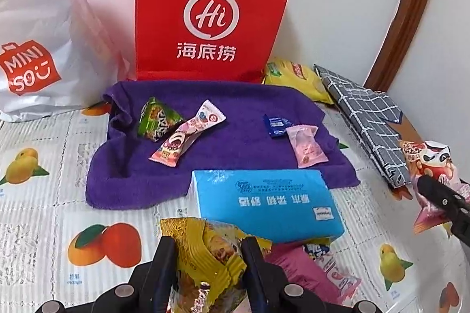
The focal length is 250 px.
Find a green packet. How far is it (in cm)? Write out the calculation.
Pixel: (157, 120)
Edge pixels: (147, 138), (168, 106)
Span in the image = √((168 - 147)² + (138 - 106)²) = 38 px
True span ≈ 5.2 cm
Distance = focal length · true span / span in the image = 250 · 5.2 / 38 = 34.2 cm
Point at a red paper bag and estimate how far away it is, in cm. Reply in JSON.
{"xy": [212, 13], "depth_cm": 31.0}
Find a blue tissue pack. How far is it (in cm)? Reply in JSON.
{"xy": [269, 203], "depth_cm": 23.4}
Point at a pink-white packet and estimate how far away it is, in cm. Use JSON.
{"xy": [186, 136], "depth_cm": 32.2}
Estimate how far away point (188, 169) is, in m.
0.318
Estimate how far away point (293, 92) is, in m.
0.435
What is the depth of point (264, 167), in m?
0.341
